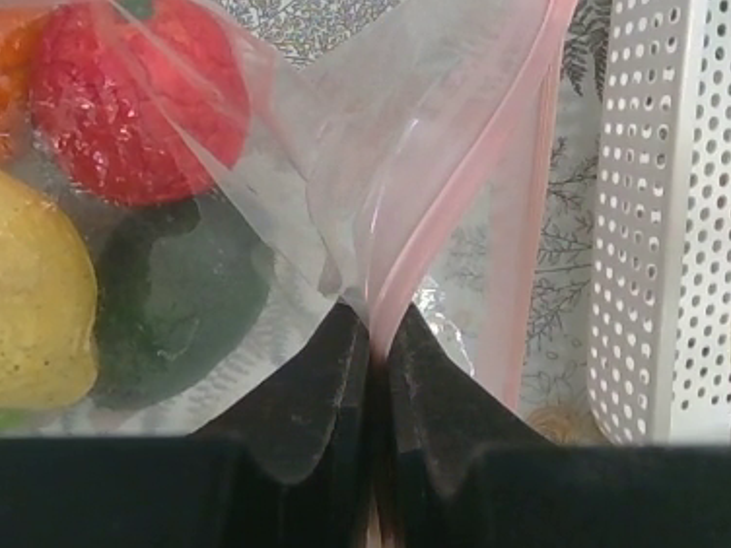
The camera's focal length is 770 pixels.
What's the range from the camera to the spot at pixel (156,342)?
About 27.7 cm.

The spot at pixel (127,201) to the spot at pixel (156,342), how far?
About 5.4 cm.

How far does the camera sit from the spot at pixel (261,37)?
About 30.7 cm.

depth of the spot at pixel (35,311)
About 23.5 cm.

